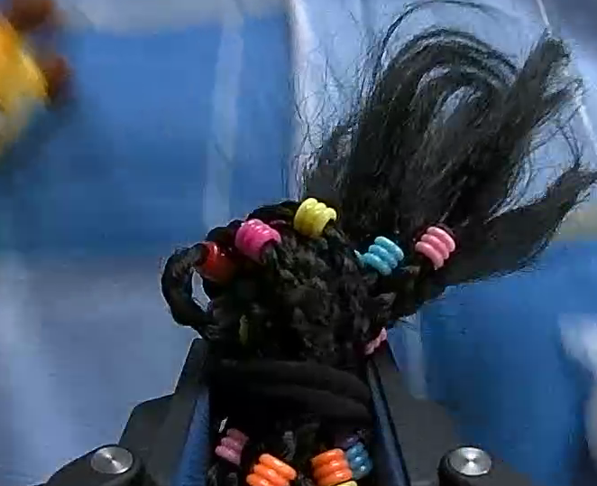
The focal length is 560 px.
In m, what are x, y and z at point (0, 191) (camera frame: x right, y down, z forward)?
(-0.148, -0.024, 0.247)

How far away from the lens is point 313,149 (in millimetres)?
235

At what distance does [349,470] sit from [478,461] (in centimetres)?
2.6

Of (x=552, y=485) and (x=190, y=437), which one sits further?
(x=552, y=485)

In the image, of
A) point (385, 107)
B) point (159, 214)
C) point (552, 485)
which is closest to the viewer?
point (385, 107)

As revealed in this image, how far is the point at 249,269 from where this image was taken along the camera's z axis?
0.108 m

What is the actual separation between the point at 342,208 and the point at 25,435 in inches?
6.19

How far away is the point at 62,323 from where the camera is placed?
0.214 meters

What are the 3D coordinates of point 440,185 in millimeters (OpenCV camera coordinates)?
(33, -13, 125)

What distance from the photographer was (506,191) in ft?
0.416

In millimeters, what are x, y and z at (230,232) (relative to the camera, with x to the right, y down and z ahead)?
(-13, -2, 110)

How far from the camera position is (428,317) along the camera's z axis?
0.200 metres

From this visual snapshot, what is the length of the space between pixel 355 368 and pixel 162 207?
15.0 cm

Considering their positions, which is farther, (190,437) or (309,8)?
(309,8)

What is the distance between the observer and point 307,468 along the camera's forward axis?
0.313 feet

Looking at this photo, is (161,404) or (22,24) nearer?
(161,404)

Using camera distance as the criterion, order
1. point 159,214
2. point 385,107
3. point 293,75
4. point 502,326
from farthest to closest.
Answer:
point 293,75, point 159,214, point 502,326, point 385,107

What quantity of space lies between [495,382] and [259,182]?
124mm

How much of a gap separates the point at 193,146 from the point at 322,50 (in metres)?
0.080

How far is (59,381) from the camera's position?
0.662 feet

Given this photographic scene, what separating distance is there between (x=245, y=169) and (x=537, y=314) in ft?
0.439

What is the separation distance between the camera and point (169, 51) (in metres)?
0.280

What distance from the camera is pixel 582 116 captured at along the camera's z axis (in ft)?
0.745
